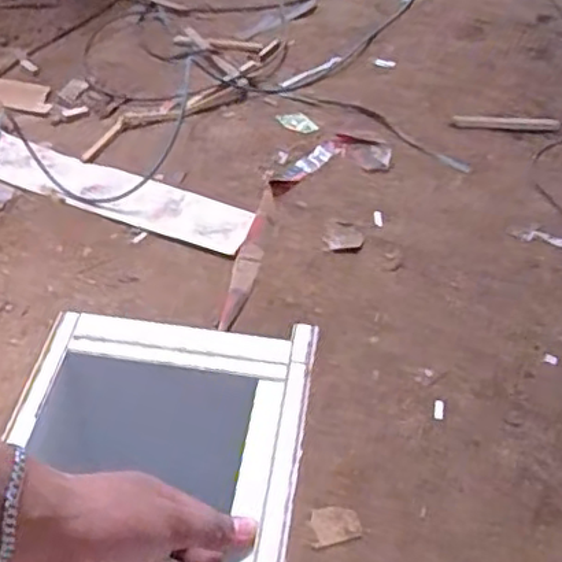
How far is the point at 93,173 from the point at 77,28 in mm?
753

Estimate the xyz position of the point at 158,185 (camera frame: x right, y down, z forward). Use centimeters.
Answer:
(-28.1, -21.9, 173.0)

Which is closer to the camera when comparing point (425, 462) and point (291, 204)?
point (425, 462)

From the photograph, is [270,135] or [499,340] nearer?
[499,340]

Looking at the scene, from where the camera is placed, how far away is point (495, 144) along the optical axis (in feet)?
6.307

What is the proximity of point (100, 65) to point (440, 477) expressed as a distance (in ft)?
4.947

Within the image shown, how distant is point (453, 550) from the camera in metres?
1.111

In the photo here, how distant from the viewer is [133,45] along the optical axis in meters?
2.214

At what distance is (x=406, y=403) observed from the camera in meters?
1.299

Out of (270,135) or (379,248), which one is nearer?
(379,248)

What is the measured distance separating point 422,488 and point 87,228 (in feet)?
2.915

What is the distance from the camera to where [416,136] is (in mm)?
1992

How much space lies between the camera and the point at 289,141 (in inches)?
75.03

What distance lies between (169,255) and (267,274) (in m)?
0.219

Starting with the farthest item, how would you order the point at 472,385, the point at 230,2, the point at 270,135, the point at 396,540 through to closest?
the point at 230,2, the point at 270,135, the point at 472,385, the point at 396,540

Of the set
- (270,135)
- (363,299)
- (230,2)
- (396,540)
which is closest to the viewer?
(396,540)

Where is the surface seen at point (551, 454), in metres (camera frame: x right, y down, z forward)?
(0.438, 0.281, 1.271)

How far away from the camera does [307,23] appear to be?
244.1cm

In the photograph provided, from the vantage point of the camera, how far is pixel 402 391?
1317mm

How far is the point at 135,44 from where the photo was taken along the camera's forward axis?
2215mm

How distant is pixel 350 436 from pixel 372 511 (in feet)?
0.455

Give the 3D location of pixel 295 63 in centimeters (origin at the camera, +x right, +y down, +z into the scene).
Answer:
(4.3, -65.6, 229.3)

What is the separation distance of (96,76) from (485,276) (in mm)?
1226
